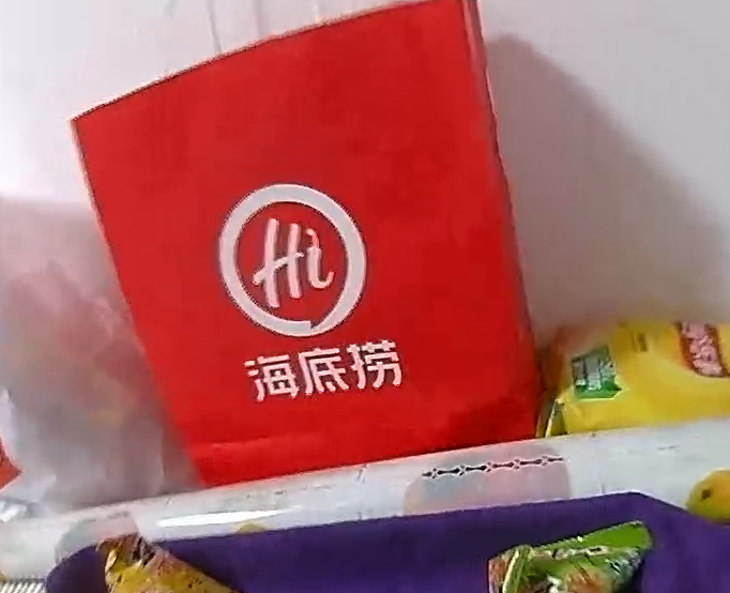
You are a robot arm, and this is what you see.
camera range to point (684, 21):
35 cm.
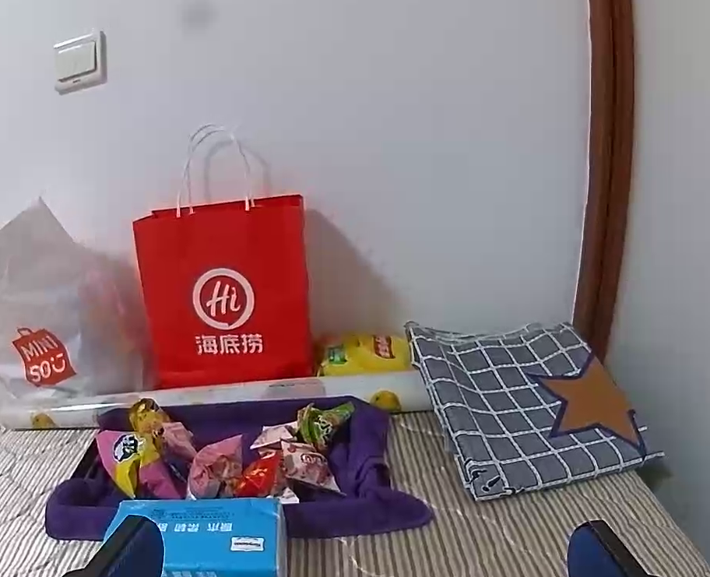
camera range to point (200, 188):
67 cm.
